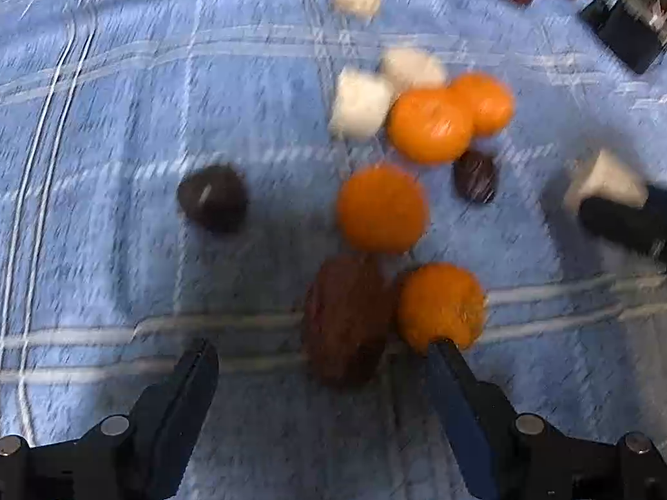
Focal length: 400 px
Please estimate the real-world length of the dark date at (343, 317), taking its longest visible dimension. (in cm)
About 4.4 centimetres
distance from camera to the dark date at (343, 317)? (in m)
About 0.118 metres
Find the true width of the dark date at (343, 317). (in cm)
About 2.9 centimetres
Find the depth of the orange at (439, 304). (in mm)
About 120 millimetres
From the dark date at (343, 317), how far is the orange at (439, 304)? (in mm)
About 31 millimetres
